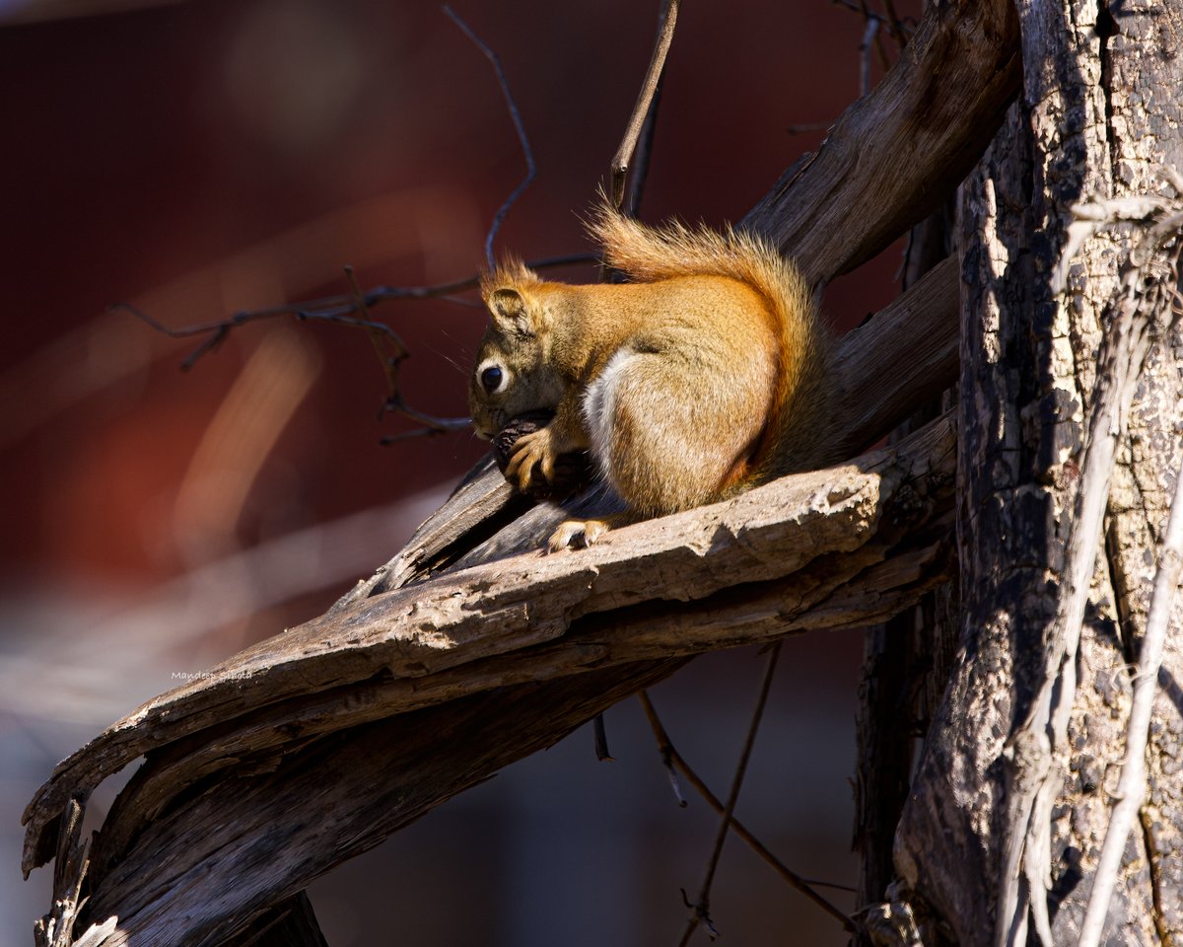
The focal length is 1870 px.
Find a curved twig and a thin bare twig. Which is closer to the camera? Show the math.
Curved twig: at (735, 825), depth: about 60.9 cm
Thin bare twig: at (347, 318), depth: about 77.4 cm
Comparison: 60.9 < 77.4
Closer to the camera: curved twig
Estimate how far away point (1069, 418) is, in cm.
45.0
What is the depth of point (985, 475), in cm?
45.7
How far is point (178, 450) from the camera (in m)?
0.95
